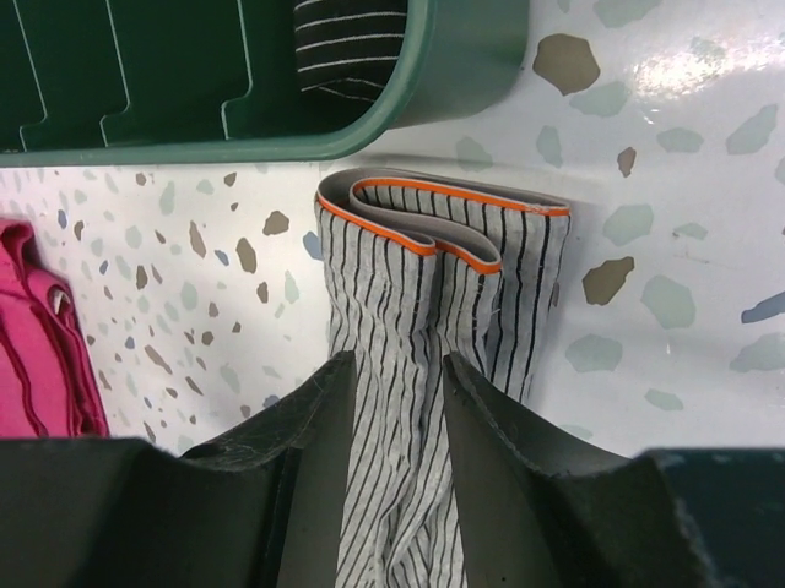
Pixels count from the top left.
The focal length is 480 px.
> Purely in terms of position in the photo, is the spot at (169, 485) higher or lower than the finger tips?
lower
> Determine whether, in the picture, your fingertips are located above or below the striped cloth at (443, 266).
below
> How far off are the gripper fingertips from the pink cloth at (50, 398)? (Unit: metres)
approx. 0.401 m
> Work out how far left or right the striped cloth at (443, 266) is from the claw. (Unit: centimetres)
right by 1.6 cm
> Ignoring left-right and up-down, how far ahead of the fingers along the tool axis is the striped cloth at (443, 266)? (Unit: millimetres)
approx. 36 mm
